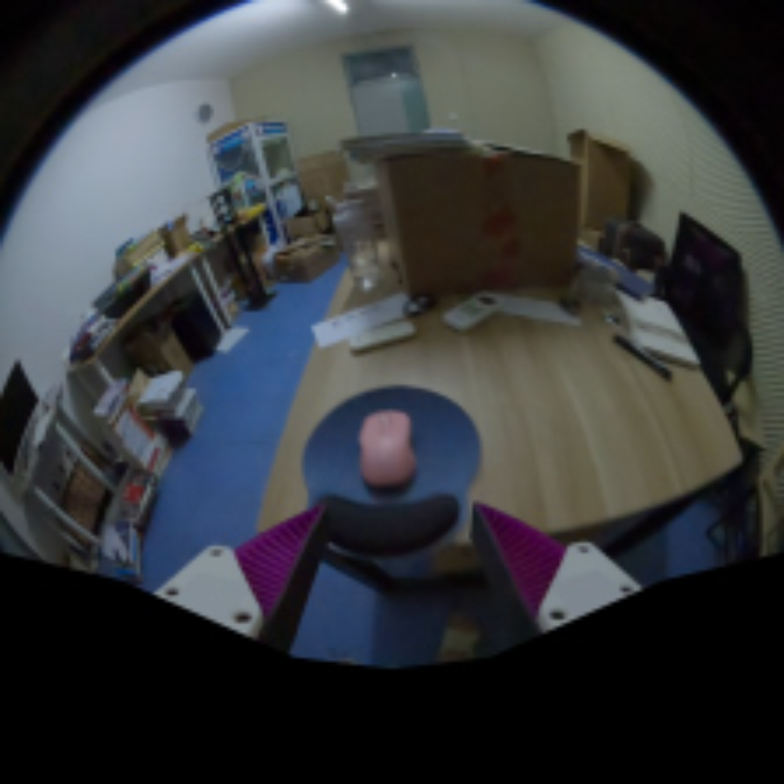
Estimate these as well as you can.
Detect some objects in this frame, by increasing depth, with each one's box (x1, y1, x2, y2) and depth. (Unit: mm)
1. pink computer mouse: [360, 410, 416, 486]; 338 mm
2. large cardboard box: [374, 147, 578, 294]; 511 mm
3. white rectangular device: [350, 322, 416, 354]; 555 mm
4. white calculator: [444, 294, 500, 332]; 558 mm
5. white paper sheet: [494, 294, 581, 326]; 581 mm
6. white paper sheet: [312, 294, 410, 346]; 611 mm
7. book stack: [136, 371, 203, 441]; 1326 mm
8. large cardboard box: [122, 326, 192, 378]; 1582 mm
9. white paper sheet: [217, 326, 248, 354]; 2146 mm
10. large cardboard box: [276, 234, 340, 284]; 2516 mm
11. large cardboard box: [298, 150, 350, 206]; 2649 mm
12. large cardboard box: [284, 210, 332, 242]; 2801 mm

